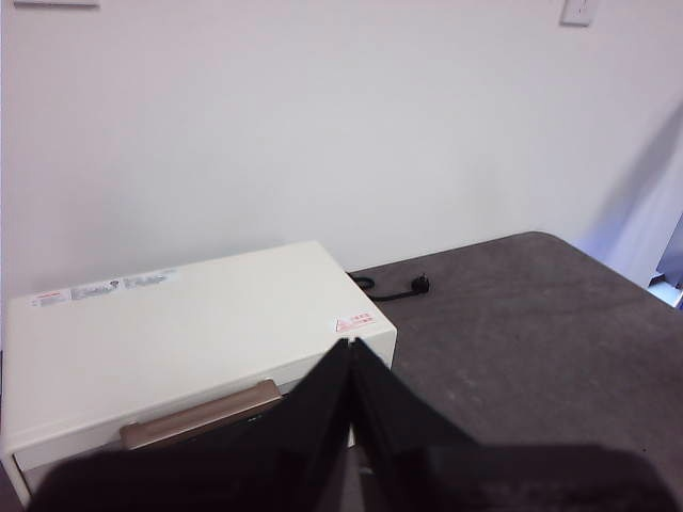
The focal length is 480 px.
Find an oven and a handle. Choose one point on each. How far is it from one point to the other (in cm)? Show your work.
Oven: at (193, 352), depth ≈ 46.7 cm
Handle: at (200, 416), depth ≈ 42.1 cm
Offset across the image ≈ 5.1 cm
Depth offset = 46.7 - 42.1 = 4.6 cm
Straight-line distance = √(offset across the image² + depth offset²) = √(5.1² + 4.6²) = 6.9 cm
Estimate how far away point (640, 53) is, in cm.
103.2
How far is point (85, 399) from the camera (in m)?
0.411
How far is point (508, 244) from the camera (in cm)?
114.0
